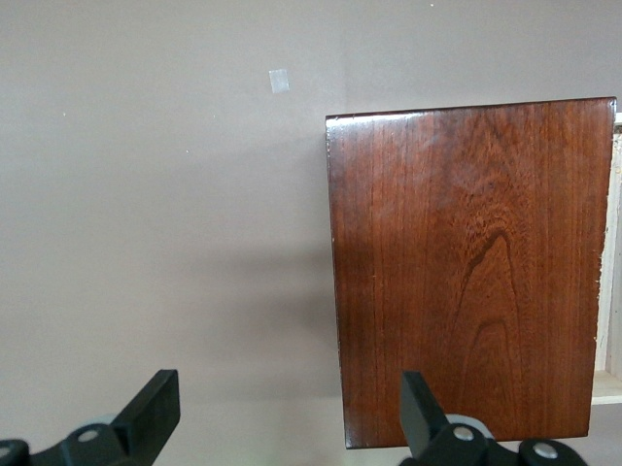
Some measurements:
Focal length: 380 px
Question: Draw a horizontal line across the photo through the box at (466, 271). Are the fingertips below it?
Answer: yes

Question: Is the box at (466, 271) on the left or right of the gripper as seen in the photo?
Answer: right

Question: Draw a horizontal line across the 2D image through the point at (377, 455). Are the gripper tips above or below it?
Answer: above

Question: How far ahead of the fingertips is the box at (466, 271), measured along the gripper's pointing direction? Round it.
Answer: 8 inches

